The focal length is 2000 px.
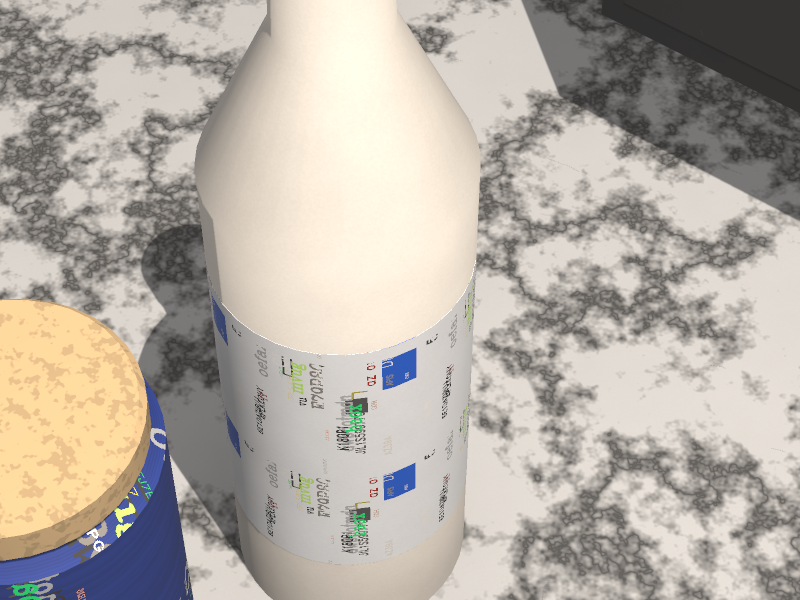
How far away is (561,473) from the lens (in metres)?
0.690

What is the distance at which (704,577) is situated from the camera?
2.182ft

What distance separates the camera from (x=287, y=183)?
498 mm

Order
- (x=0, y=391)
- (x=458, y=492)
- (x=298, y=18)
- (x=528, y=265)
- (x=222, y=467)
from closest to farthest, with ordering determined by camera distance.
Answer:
(x=298, y=18) < (x=0, y=391) < (x=458, y=492) < (x=222, y=467) < (x=528, y=265)

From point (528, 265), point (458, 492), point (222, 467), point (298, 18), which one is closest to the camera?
point (298, 18)

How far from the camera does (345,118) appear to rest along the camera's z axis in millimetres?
487

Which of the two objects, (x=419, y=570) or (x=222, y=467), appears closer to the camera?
(x=419, y=570)

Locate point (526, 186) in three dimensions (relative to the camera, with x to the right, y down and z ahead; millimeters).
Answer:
(49, -44, 771)

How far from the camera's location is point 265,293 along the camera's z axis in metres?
0.523

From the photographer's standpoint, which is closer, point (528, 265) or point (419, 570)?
point (419, 570)

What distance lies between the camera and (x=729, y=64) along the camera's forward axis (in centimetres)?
69.3

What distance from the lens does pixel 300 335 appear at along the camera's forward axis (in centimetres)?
53.1

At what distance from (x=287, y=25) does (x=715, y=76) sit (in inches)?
14.45

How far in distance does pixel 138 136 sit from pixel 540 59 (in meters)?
0.166

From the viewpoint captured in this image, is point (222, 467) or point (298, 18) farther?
point (222, 467)

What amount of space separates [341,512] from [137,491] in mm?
75

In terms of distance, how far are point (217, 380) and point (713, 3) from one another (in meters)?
0.218

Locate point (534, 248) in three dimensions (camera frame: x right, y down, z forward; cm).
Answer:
(5.1, -1.9, 75.2)

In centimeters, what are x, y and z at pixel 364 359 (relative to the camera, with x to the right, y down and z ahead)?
(-1.0, 1.6, 53.8)

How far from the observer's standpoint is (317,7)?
0.466 metres

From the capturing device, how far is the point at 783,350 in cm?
72.3

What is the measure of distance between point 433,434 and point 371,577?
69mm

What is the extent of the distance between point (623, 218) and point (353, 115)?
11.45 inches
